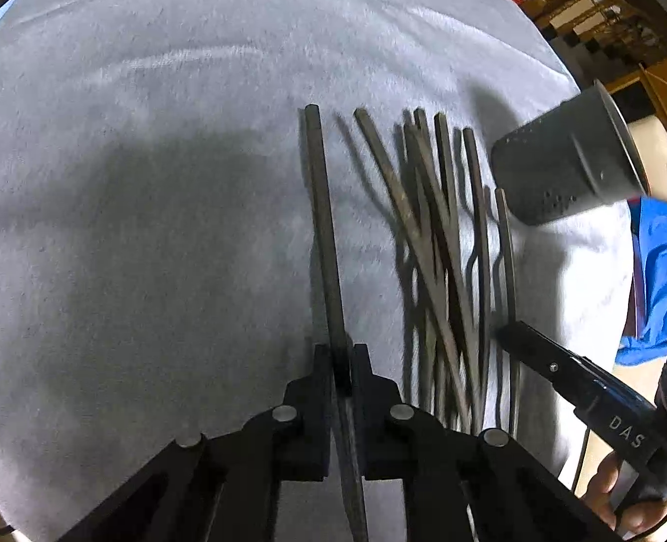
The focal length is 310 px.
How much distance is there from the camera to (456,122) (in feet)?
0.555

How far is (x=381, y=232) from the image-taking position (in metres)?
0.135

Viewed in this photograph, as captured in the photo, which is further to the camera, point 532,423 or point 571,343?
point 571,343

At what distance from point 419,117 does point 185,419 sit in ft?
0.593

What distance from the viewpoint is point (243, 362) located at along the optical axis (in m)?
0.105

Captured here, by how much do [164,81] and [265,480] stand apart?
15.7 cm

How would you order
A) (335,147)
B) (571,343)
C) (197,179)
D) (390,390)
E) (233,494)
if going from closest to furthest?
1. (233,494)
2. (390,390)
3. (197,179)
4. (335,147)
5. (571,343)

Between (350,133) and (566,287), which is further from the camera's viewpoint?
(566,287)

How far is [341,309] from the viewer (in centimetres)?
12.2

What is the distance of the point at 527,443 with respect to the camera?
0.151 m

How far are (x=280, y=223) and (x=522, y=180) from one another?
137 mm

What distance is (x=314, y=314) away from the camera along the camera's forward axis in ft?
0.386

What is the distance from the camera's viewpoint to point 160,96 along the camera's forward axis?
0.347ft

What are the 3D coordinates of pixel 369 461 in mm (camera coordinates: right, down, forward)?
(9, 46, 63)

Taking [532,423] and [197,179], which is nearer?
[197,179]

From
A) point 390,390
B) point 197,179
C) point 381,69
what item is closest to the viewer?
point 390,390

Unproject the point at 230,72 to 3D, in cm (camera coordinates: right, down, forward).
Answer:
(-5.0, -9.6, 12.0)

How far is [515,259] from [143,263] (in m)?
0.197

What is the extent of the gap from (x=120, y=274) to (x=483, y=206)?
0.180 meters

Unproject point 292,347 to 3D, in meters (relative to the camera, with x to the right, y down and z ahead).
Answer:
(-0.016, 0.029, 0.113)

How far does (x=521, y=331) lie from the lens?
127 mm

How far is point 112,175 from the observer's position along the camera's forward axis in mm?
95

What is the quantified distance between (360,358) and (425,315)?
0.138 feet
